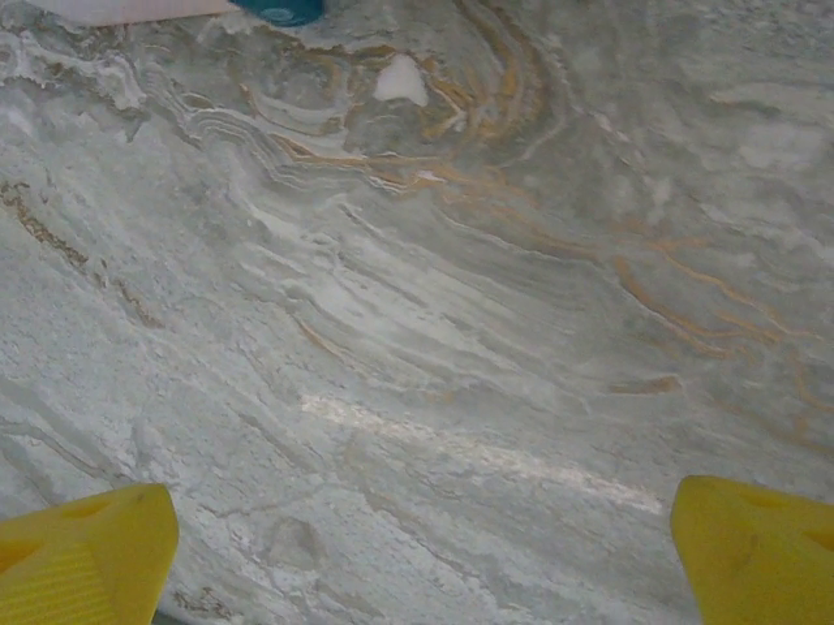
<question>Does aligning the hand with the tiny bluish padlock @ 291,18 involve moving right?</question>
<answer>nope</answer>
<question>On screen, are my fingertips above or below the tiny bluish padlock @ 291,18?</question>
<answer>below</answer>
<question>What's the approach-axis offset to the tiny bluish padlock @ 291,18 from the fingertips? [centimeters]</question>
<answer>~14.3cm</answer>
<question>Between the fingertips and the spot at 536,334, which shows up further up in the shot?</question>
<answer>the spot at 536,334</answer>
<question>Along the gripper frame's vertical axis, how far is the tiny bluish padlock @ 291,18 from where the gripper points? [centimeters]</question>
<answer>up by 9.1cm</answer>
